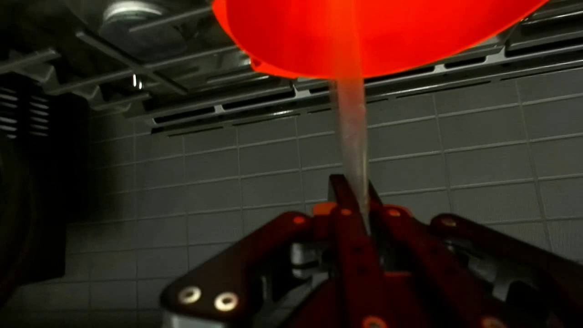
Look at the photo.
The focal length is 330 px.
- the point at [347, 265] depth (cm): 9.0
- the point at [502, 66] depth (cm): 39.8
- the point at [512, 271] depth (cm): 10.3
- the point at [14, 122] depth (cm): 42.7
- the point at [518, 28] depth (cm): 33.7
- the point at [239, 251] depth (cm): 10.2
